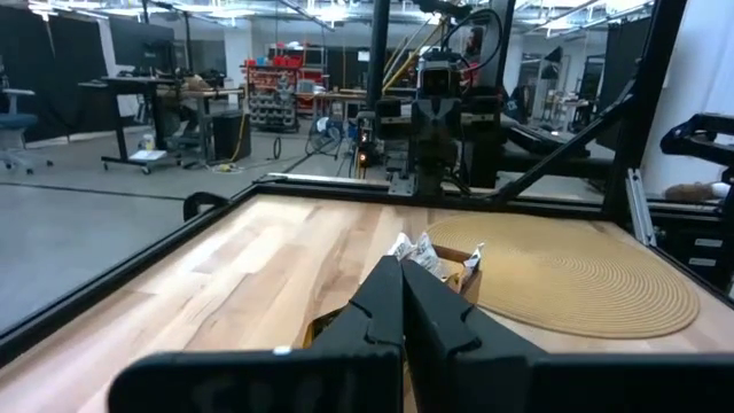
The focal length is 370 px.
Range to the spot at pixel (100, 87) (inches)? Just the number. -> 129.5
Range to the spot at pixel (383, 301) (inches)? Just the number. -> 3.0
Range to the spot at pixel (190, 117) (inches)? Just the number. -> 142.4
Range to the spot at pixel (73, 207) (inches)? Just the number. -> 89.4
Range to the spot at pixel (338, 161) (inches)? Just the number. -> 119.5
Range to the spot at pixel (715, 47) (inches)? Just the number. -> 118.2
